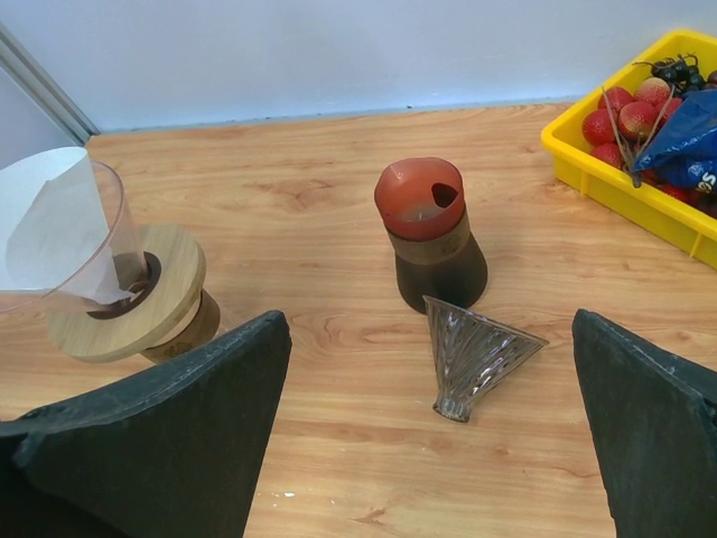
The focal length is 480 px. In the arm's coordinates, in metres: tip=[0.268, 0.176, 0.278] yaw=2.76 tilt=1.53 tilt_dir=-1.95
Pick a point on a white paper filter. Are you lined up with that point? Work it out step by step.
White paper filter: at (35, 226)
Where the gripper would land if lowered vertically: (492, 505)
Offset right in the image ≈ -0.250 m
Offset up in the image ≈ 0.122 m
Image right, in the arm's axes = (cos(yaw), sin(yaw)) = (cos(2.76), sin(2.76)) = (-0.928, 0.372)
Image up, in the arm's axes = (-sin(yaw), cos(yaw)) = (-0.372, -0.928)
Move = offset right × image right + offset up × image up = -0.250 × (-0.928, 0.372) + 0.122 × (-0.372, -0.928) = (0.187, -0.206) m
New position = tip + move = (0.268, 0.176) + (0.187, -0.206) = (0.455, -0.030) m
Length of the move = √(0.187² + (-0.206)²) = 0.278 m
Lined up (within 0.02 m)? 0.278 ≥ 0.02, so no
